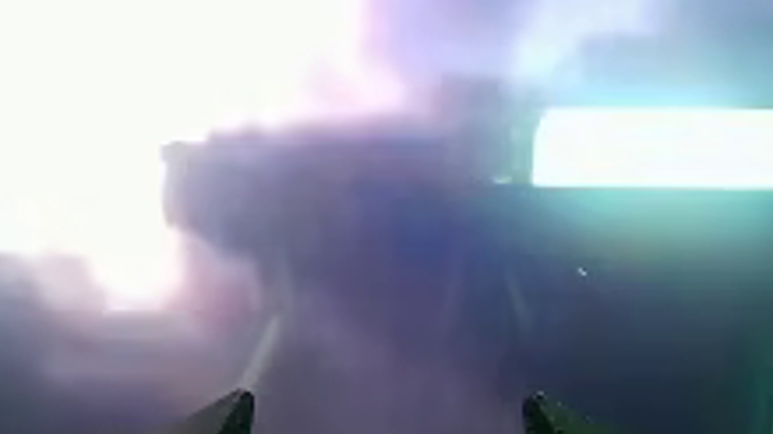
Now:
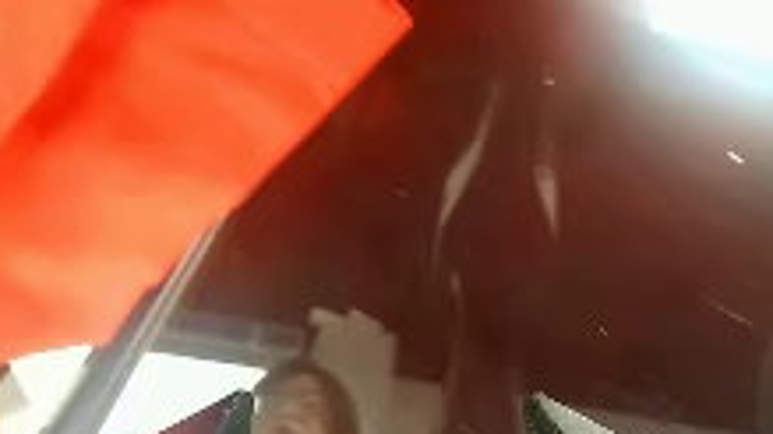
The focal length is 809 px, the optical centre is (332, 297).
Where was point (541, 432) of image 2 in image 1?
on the gripper
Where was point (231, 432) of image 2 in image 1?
on the gripper
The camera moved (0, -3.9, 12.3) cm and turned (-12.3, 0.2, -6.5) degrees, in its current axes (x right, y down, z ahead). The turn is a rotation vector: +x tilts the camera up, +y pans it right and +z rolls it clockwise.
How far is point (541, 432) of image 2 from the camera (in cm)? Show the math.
In image 1: it moves with the camera, so can't triangulate
Estimated depth ≈ 16.5 cm
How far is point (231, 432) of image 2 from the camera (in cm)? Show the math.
In image 1: it moves with the camera, so can't triangulate
Estimated depth ≈ 15.0 cm
